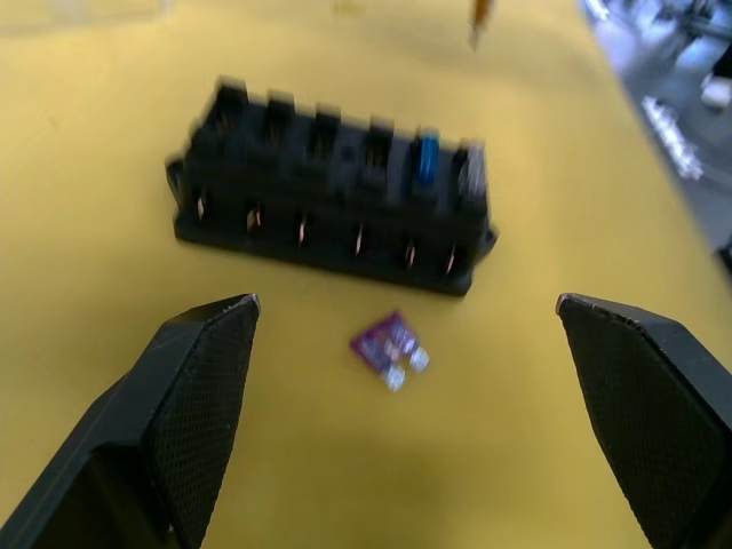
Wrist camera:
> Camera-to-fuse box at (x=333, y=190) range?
12.8 cm
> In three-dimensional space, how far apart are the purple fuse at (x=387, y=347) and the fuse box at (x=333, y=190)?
4.7 cm
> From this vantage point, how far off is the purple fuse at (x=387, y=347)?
12.9 cm
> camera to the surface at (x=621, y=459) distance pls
7.8 cm
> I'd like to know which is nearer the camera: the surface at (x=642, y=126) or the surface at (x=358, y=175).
the surface at (x=358, y=175)
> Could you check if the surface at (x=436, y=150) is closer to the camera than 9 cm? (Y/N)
N
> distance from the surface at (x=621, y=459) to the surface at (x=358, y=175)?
9.2 cm
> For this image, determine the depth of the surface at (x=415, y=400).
12.2 cm
